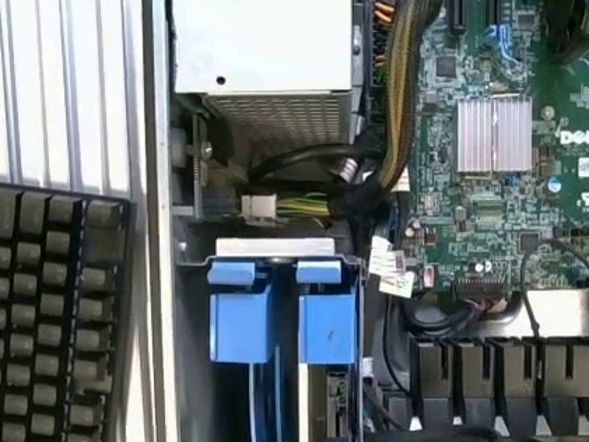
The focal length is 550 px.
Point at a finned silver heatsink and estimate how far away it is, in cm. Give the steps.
Location: (493, 125)
Opposite edges: (456, 135), (532, 135)
Size in pixels = 532 - 456 = 76 px
Actual size ~ 4.4 cm
Distance = focal length * actual size / size in pixels = 550 * 4.4 / 76 = 31.8 cm
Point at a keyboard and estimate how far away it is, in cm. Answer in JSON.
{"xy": [24, 334], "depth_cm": 34.1}
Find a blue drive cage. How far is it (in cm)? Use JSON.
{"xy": [251, 293], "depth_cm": 21.1}
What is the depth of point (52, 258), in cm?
33.9
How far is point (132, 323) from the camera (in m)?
0.368
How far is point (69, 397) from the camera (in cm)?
35.2
